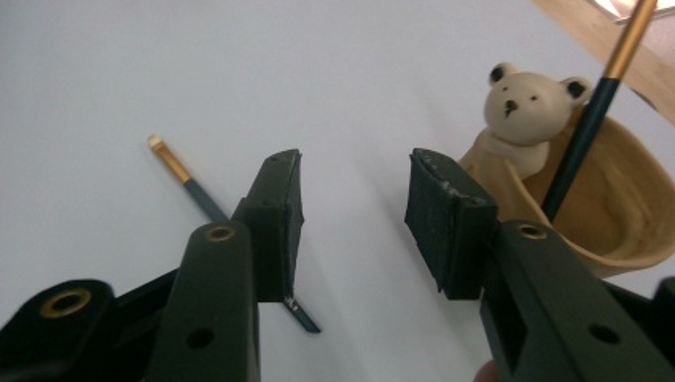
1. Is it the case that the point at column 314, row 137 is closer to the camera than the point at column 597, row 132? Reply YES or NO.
NO
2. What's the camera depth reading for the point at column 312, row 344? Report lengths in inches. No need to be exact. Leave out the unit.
7
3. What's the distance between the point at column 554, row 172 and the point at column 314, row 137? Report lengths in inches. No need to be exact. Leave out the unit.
5
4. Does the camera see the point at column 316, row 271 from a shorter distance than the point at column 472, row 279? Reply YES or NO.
NO
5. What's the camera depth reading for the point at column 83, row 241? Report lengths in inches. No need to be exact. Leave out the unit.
7
